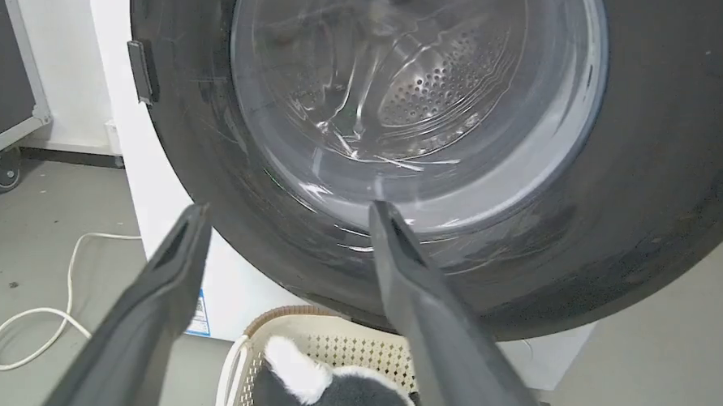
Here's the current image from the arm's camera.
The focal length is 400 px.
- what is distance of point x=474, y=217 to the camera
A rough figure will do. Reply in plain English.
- Along the camera's viewing axis, point x=474, y=217 is 45 cm out.
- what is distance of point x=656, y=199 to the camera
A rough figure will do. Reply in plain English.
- Along the camera's viewing axis, point x=656, y=199 is 37 cm out.
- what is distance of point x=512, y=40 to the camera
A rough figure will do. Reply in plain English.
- Along the camera's viewing axis, point x=512, y=40 is 39 cm out.
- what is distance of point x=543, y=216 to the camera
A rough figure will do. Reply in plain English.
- Along the camera's viewing axis, point x=543, y=216 is 41 cm out.
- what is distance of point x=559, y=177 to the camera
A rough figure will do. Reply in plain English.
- Along the camera's viewing axis, point x=559, y=177 is 39 cm out.
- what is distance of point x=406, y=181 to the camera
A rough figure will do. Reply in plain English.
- Along the camera's viewing axis, point x=406, y=181 is 47 cm out.
